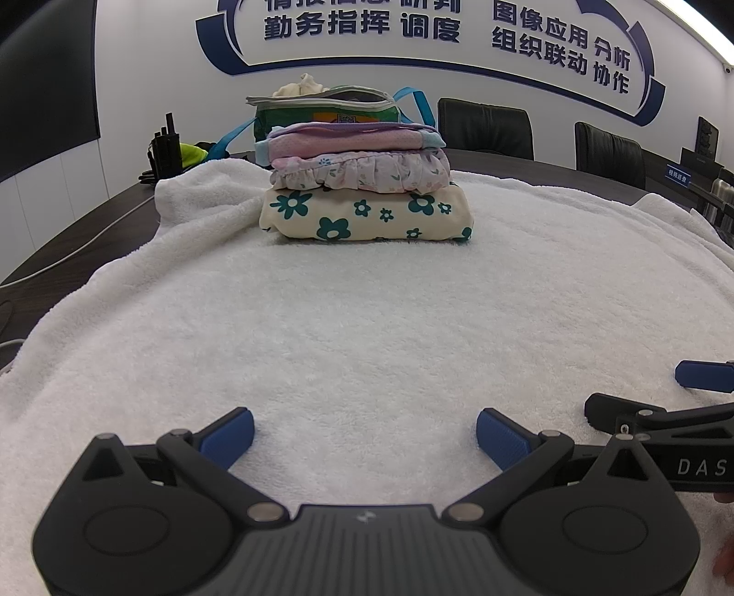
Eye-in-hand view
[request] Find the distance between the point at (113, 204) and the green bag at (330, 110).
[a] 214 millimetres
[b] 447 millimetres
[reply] [b] 447 millimetres
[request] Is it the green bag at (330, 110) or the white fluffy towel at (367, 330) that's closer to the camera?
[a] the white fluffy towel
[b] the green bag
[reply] [a] the white fluffy towel
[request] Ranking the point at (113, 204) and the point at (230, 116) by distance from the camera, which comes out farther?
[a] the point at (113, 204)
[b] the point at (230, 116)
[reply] [b] the point at (230, 116)
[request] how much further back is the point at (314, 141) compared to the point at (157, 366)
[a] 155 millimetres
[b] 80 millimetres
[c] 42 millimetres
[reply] [b] 80 millimetres
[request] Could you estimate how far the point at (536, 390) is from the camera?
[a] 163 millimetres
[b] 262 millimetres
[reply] [a] 163 millimetres
